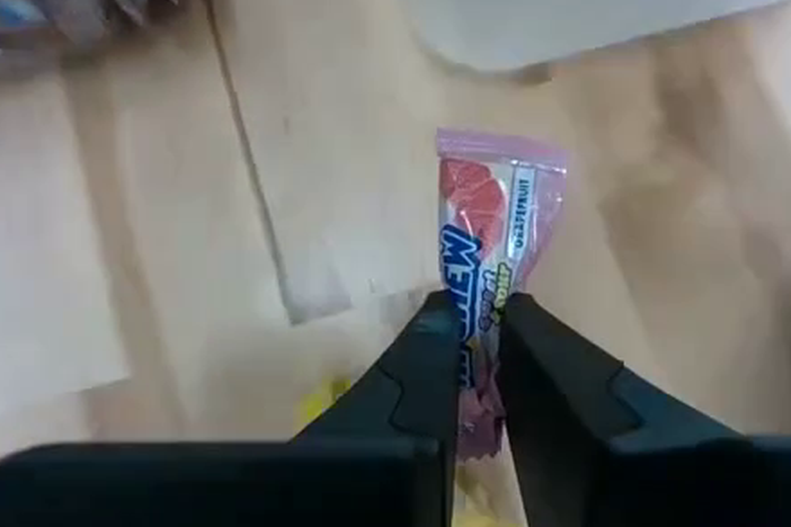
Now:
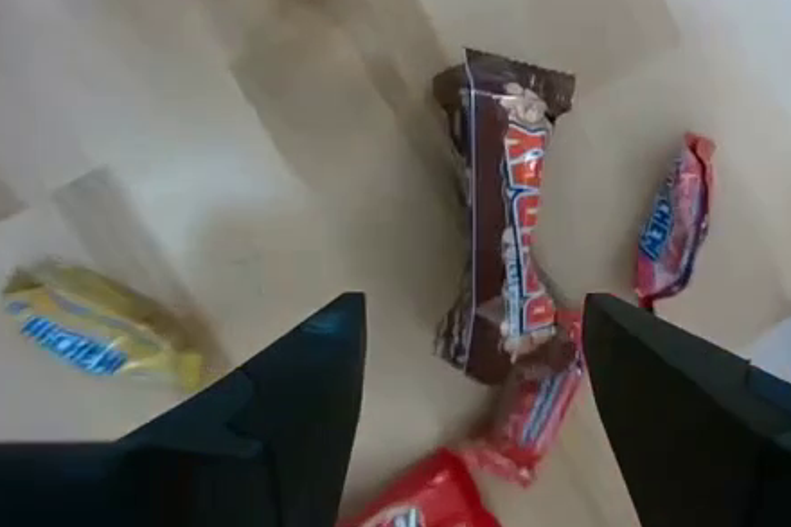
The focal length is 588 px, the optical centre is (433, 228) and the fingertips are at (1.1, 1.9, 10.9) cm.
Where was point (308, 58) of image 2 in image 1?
[681, 208]
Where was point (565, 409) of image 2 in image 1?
out of view
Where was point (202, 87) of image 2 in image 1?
[567, 223]
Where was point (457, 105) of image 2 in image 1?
out of view
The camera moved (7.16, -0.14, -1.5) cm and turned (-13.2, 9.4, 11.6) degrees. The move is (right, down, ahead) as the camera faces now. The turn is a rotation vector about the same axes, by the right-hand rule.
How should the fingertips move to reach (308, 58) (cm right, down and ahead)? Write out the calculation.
Same point in image 1: (681, 208)
Lens distortion: small
Corrected for the turn = (681, 208) rotated by (13.2, -9.4, -11.6) degrees = (560, 34)
Shift in x = 560 − 308 = 252 px
Pixels from centre = 560 − 433 = 127 px
Depth = (focal length × move right − pixels from centre × move ahead) / shift = (588 × 7.16 − 127 × (-1.5)) / 252 = (4210.08 − (-190.5)) / 252 = 4400.58 / 252 = 17.5 cm
Right of the camera = (x − centre x) × depth / focal length = (308 − 433) × 17.5 / 588 = -3.7 cm
Down from the camera = (y − centre y) × depth / focal length = (58 − 228) × 17.5 / 588 = -5.1 cm
Offset = (right, down, depth) − fingertips = (-3.7, -5.1, 17.5) − (1.1, 1.9, 10.9) = (-4.8, -7.0, 6.6) cm
Is that point where the fingertips would close? no
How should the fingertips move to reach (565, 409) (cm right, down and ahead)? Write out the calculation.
Same point in image 1: out of view, so can't triangulate
Estimated depth ≈ 18.5 cm
Right of the camera = (x − centre x) × depth / focal length = (565 − 433) × 18.5 / 588 = 4.2 cm
Down from the camera = (y − centre y) × depth / focal length = (409 − 228) × 18.5 / 588 = 5.7 cm
Offset = (right, down, depth) − fingertips = (4.2, 5.7, 18.5) − (1.1, 1.9, 10.9) = (3.1, 3.8, 7.6) cm
Is that point where the fingertips would close? no
